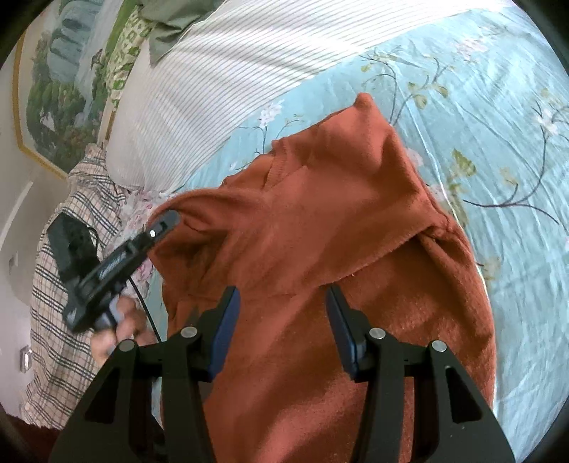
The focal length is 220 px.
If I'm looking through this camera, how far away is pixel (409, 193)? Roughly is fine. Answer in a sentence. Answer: Pixel (409, 193) lies at roughly 15 centimetres from the camera.
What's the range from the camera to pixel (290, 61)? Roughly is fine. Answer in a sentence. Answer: Pixel (290, 61) has a depth from the camera of 33 centimetres.
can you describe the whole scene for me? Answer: a wide-angle view looks down at a bed with a light blue floral cover and a large rust-orange piece of fabric laid across it. there are pillows and a plaid fabric toward the far left, along with a round mirror at the edge. black gripper fingers reach in from the bottom, and a hand is holding a dark device on the left.
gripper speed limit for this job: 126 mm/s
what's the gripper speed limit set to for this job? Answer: it's set to 126 mm/s.
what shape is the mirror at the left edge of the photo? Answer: it looks round, with a curved frame.
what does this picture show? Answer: a rust-orange cloth or garment is spread out on a bed with a pale blue floral cover, with black gripper fingers in front of it.
